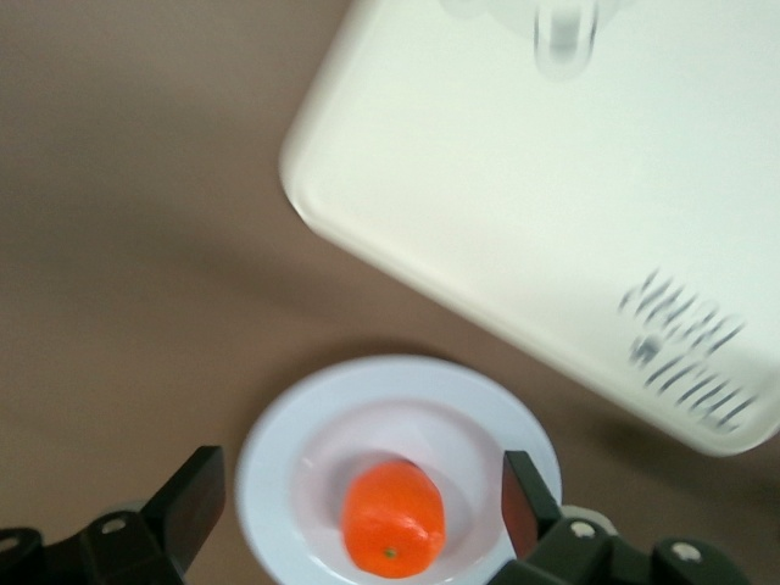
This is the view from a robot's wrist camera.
<question>left or right to line up w/ the plate at <427, 411>?</question>
<answer>right</answer>
<question>Say whether the orange is left of the gripper.</question>
<answer>No.</answer>
<question>How far ahead of the fingertips, along the approach axis, is the orange in meters? Just the number.</question>
<answer>0.131</answer>
